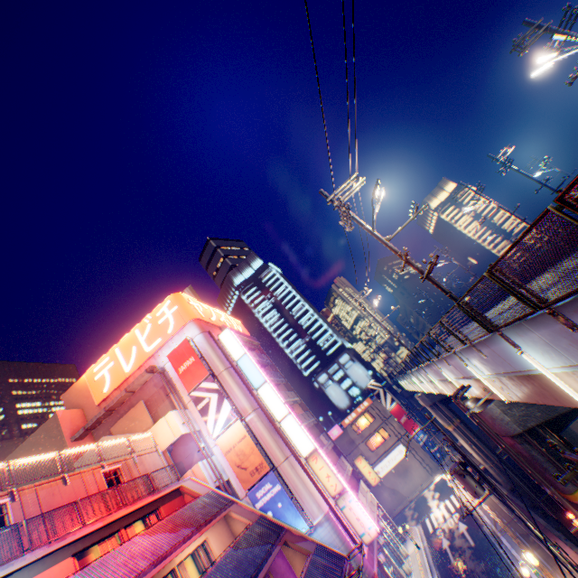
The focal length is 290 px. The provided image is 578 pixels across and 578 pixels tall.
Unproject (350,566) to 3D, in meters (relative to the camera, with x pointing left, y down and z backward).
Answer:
(-3.51, 15.75, -16.39)

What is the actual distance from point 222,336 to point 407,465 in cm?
3342

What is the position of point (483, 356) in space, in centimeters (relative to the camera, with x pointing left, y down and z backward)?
(-664, 230, -986)

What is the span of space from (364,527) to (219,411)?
13920mm

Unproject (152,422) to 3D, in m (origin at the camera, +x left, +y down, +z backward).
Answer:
(11.91, 11.60, -25.16)

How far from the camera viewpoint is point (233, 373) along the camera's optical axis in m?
26.5

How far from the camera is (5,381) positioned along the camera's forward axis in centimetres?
4888

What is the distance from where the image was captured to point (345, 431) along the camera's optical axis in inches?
1762

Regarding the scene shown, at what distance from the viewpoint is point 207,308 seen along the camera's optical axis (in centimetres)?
3434

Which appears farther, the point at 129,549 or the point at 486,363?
the point at 129,549

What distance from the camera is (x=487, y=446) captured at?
31000mm

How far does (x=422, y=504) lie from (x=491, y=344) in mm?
37686

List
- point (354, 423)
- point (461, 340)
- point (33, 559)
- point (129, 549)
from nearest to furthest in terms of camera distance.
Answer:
point (461, 340) < point (33, 559) < point (129, 549) < point (354, 423)

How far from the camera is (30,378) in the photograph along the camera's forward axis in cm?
5009

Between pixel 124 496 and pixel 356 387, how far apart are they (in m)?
62.7

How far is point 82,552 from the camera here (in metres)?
13.8

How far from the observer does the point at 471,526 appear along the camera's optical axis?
24.8 meters

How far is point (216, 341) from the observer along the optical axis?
28391 mm

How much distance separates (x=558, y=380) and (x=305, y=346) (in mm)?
72947

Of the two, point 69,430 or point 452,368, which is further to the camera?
point 69,430

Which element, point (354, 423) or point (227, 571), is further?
point (354, 423)

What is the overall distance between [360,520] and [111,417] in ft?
78.5

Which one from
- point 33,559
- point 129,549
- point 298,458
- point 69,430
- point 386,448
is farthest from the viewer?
point 386,448
